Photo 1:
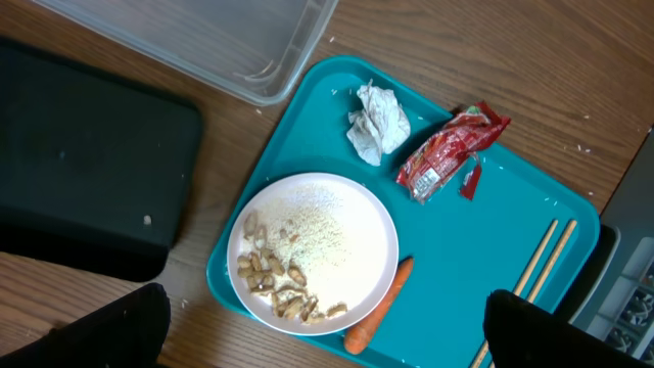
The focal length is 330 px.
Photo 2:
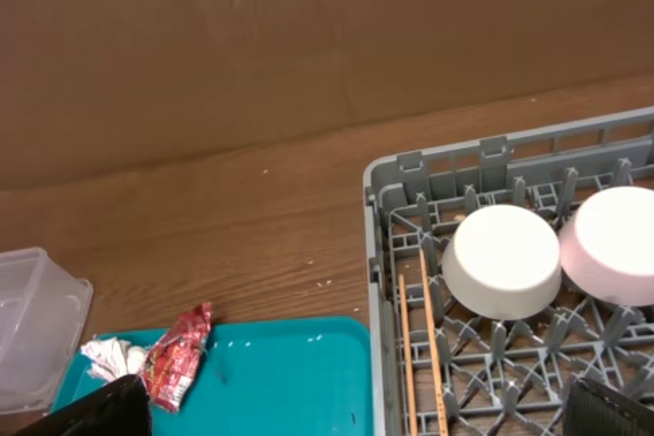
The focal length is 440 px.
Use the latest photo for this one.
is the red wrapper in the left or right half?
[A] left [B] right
A
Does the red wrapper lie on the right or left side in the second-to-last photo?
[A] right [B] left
A
